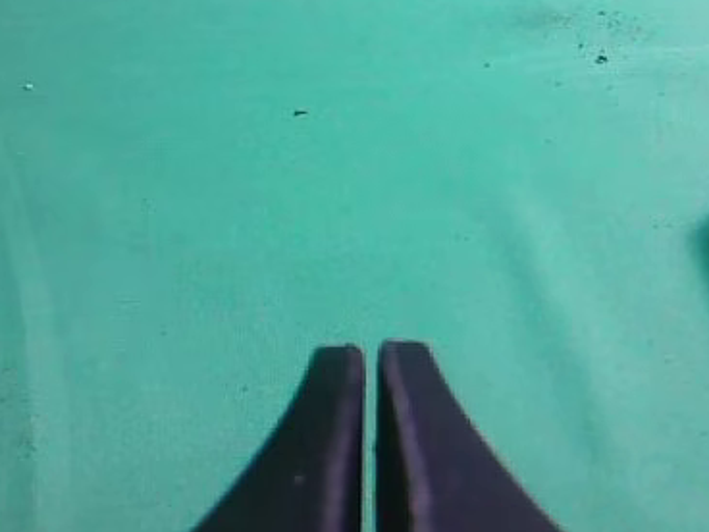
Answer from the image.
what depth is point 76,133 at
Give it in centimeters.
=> 38.6 centimeters, roughly.
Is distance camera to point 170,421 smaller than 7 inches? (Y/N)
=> N
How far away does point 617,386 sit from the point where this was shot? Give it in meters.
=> Somewhere near 0.280 meters.
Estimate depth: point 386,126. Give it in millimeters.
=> Close to 374 millimeters.
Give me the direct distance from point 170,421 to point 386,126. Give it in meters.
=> Around 0.150 meters.
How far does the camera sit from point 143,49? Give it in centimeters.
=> It's 42.8 centimeters away.
